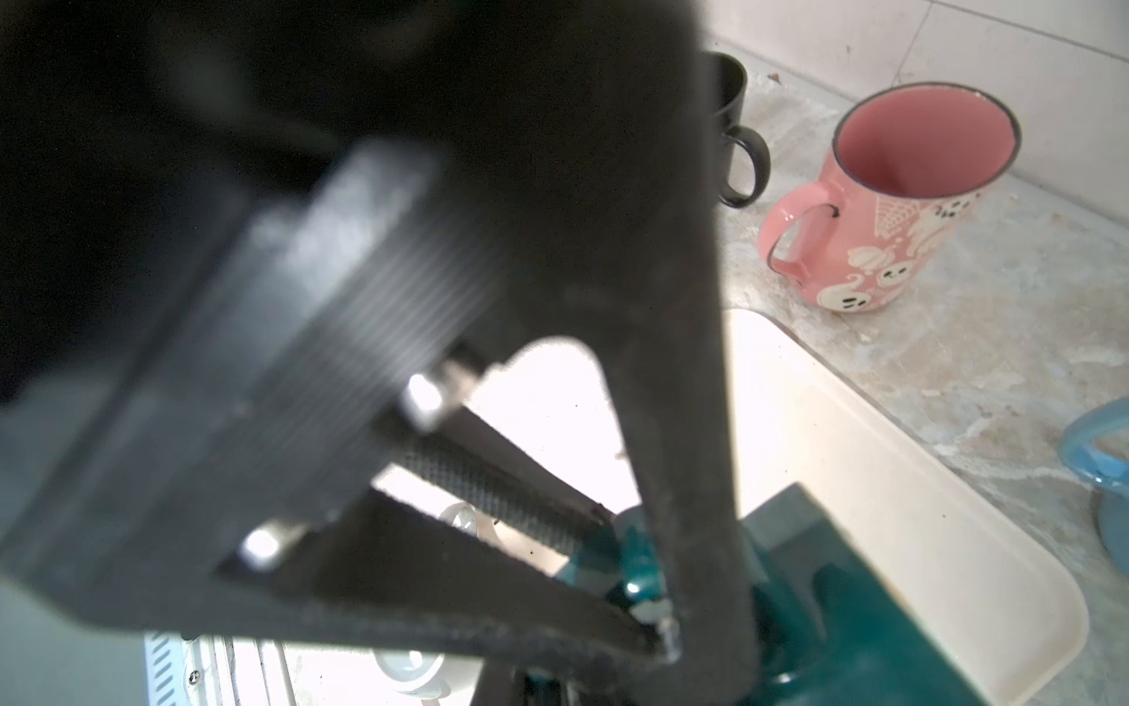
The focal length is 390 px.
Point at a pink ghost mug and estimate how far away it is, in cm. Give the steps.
Pixel: (927, 140)
Endpoints: (832, 140), (944, 236)
Size in the image = √((944 - 832)² + (236 - 140)²) = 148 px
Physical size ≈ 8.7 cm
Depth = focal length · physical size / size in the image = 390 · 8.7 / 148 = 22.9 cm
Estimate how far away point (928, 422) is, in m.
0.282
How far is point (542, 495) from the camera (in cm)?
8.7
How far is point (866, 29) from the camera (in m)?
0.355
